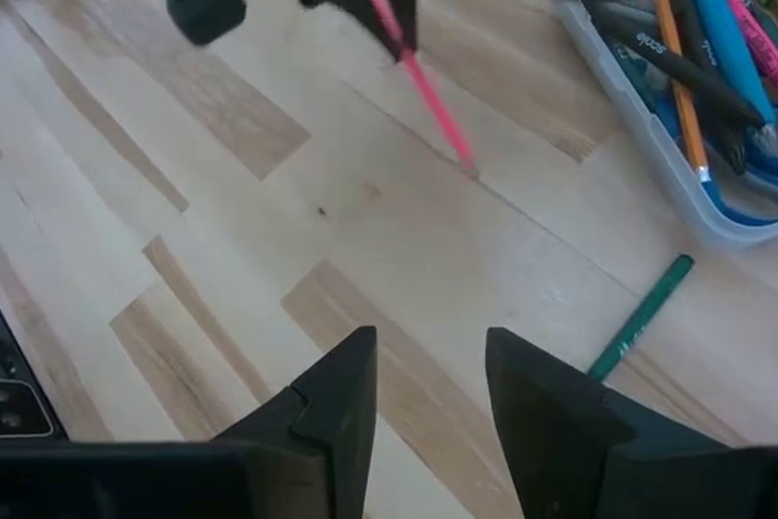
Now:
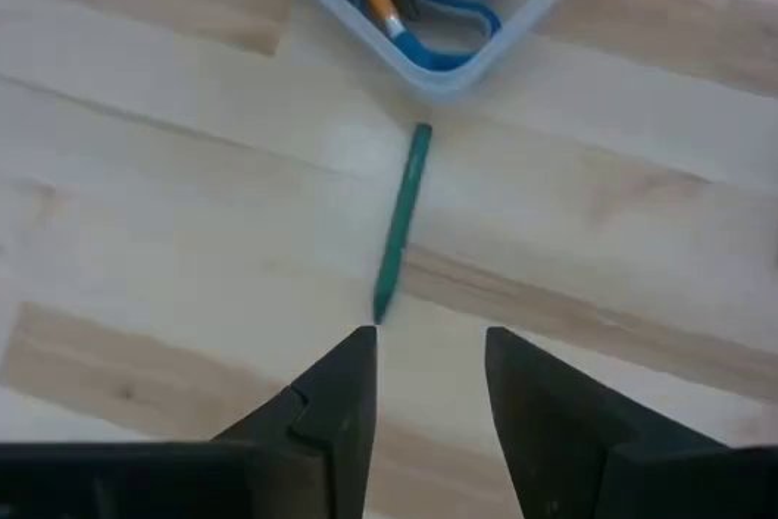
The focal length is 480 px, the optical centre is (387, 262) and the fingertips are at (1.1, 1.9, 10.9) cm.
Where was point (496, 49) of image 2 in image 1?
out of view
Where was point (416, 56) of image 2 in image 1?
[715, 202]
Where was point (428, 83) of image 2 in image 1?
[716, 225]
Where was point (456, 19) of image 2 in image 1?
[759, 190]
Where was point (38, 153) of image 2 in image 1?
[381, 165]
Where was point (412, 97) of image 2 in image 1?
[689, 230]
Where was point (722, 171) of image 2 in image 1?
out of view
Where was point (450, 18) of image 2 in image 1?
[753, 187]
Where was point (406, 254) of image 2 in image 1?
[629, 353]
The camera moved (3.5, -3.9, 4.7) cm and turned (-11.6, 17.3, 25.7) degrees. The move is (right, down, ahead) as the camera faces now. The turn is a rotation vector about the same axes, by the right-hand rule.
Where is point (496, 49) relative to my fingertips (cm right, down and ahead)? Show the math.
Match in image 1: out of view, so can't triangulate
Depth by eye ≈ 18.3 cm
Right of the camera = (x - centre x) × depth / focal length = (496 - 387) × 18.3 / 480 = 4.2 cm
Down from the camera = (y - centre y) × depth / focal length = (49 - 262) × 18.3 / 480 = -8.1 cm
Offset = (right, down, depth) - fingertips = (4.2, -8.1, 18.3) - (1.1, 1.9, 10.9) = (3.1, -10.0, 7.4) cm
Between the fingers? no
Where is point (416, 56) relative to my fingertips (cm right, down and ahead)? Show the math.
Match in image 1: (715, 202)
Lens distortion: small
Corrected for the turn = (715, 202) rotated by (11.6, -17.3, -25.7) degrees = (480, 17)
Parallax in x = 480 - 416 = 64 px
Pixels from centre = 480 - 387 = 93 px
Depth = (focal length × move right - pixels from centre × move ahead) / parallax = (480 × 3.5 - 93 × 4.7) / 64 = (1680 - 437.1) / 64 = 1242.9 / 64 = 19.4 cm
Right of the camera = (x - centre x) × depth / focal length = (416 - 387) × 19.4 / 480 = 1.2 cm
Down from the camera = (y - centre y) × depth / focal length = (56 - 262) × 19.4 / 480 = -8.3 cm
Offset = (right, down, depth) - fingertips = (1.2, -8.3, 19.4) - (1.1, 1.9, 10.9) = (0.1, -10.2, 8.5) cm
Between the fingers? no
